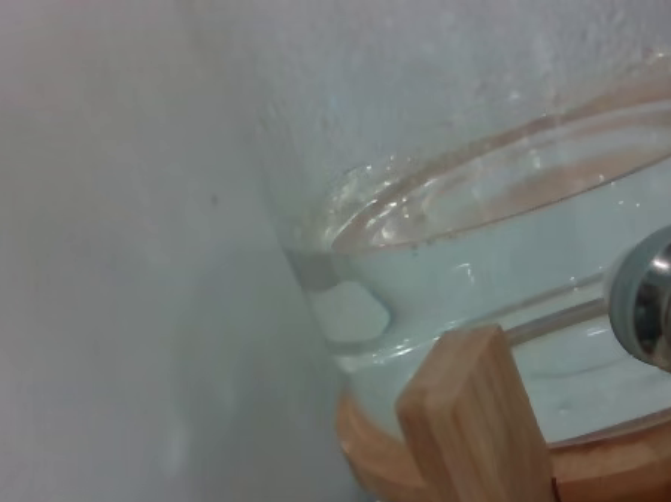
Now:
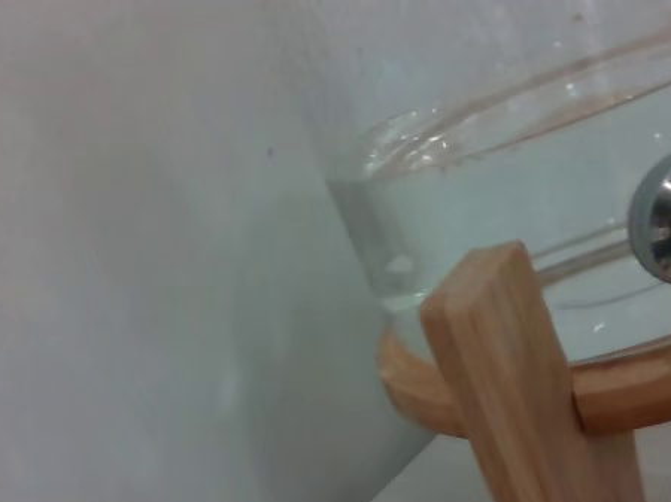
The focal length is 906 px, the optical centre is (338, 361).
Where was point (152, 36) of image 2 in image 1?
[88, 81]
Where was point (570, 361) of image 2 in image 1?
[548, 444]
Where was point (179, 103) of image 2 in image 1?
[117, 151]
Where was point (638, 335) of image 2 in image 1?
[617, 415]
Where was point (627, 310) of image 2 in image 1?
[605, 389]
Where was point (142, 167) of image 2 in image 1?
[78, 220]
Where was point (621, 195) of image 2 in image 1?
[600, 274]
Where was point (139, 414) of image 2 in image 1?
[78, 483]
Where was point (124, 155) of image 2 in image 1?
[59, 208]
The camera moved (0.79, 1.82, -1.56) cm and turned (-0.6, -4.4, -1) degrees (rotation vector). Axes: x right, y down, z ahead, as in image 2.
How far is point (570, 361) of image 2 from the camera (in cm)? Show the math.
Same point in image 1: (548, 444)
Lens distortion: small
Without the rotation = (548, 444) rotated by (0.6, 4.4, 1) degrees = (621, 440)
Parallax in y = 440 - 361 = 79 px
Pixels from centre = 440 - 361 = 79 px
Depth = (focal length × move down - pixels from centre × move ahead) / parallax = (906 × 1.82 - 79 × (-1.56)) / 79 = (1648.92 - (-123.24)) / 79 = 1772.16 / 79 = 22.4 cm
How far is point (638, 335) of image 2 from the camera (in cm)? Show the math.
Same point in image 1: (617, 415)
Lens distortion: small
Without the rotation = (617, 415) rotated by (0.6, 4.4, 1) degrees = (694, 412)
Parallax in y = 412 - 335 = 77 px
Pixels from centre = 412 - 361 = 51 px
Depth = (focal length × move down - pixels from centre × move ahead) / parallax = (906 × 1.82 - 51 × (-1.56)) / 77 = (1648.92 - (-79.56)) / 77 = 1728.48 / 77 = 22.4 cm
